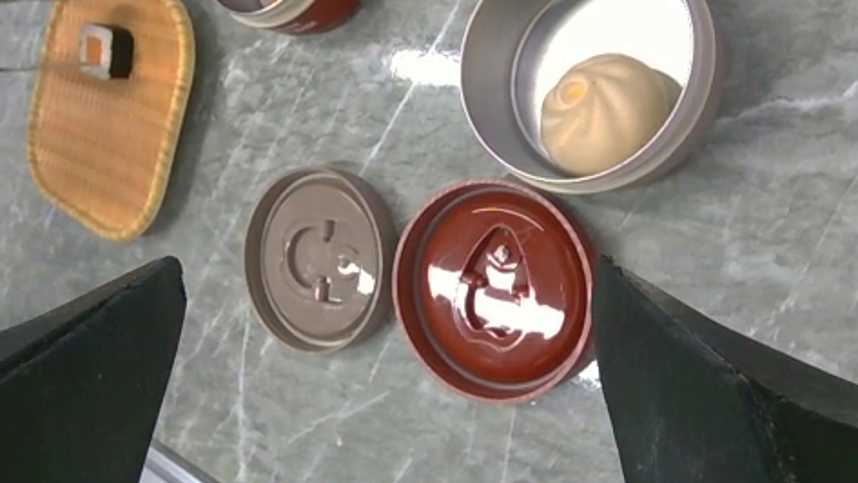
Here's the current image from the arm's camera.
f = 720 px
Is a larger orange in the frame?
no
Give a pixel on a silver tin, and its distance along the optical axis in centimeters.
x=686, y=120, 29.5 centimeters
